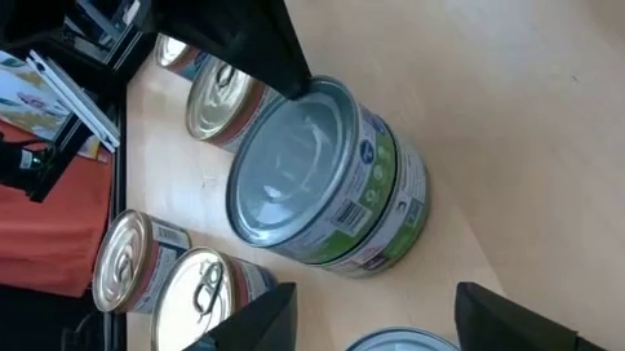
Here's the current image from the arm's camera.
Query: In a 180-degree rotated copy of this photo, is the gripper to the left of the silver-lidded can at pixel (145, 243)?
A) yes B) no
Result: A
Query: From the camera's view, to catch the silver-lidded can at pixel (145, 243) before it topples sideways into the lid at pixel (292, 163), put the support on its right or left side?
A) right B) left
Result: A
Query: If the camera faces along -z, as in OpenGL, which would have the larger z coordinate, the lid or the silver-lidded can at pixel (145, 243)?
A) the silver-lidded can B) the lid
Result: B
